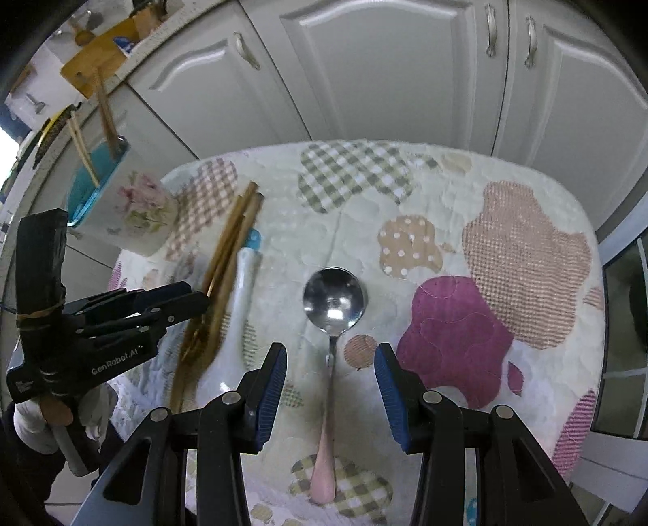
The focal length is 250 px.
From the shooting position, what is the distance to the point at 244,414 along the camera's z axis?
7.2cm

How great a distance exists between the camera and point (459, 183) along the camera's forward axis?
168mm

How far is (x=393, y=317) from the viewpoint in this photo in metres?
0.15

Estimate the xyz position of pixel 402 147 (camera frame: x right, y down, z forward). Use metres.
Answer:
(0.068, -0.126, 0.193)

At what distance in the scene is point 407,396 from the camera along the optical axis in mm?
78

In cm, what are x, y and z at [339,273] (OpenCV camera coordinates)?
(0.8, -0.9, 16.0)

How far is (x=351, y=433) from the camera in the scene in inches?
5.34

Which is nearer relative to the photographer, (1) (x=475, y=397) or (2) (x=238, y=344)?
(1) (x=475, y=397)

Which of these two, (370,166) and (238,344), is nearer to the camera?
(238,344)

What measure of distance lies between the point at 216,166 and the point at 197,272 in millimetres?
150

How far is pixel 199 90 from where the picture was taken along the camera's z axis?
0.42 m

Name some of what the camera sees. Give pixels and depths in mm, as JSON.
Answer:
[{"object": "pink handle", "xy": [325, 472], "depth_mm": 129}]

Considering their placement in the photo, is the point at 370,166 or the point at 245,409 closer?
the point at 245,409

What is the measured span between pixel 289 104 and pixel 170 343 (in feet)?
1.79

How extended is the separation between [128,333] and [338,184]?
0.19 metres

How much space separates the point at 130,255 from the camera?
0.28 meters

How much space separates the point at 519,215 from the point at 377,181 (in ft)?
0.40

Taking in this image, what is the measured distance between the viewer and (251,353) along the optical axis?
6.85 inches
